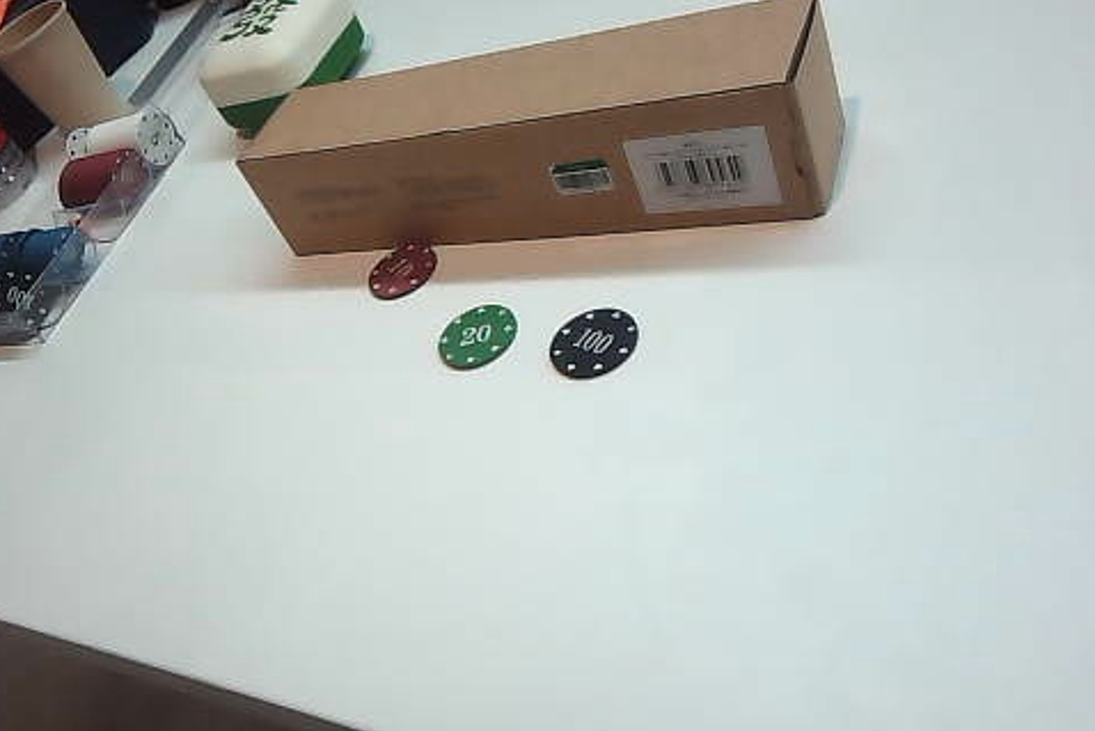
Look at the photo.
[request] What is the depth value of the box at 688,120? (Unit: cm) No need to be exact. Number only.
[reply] 42
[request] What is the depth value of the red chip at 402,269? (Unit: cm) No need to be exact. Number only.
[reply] 54
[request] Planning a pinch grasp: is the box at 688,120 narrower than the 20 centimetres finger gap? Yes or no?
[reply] Yes.
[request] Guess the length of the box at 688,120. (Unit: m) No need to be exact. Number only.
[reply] 0.29
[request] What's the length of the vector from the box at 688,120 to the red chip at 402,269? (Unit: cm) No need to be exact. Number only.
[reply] 17
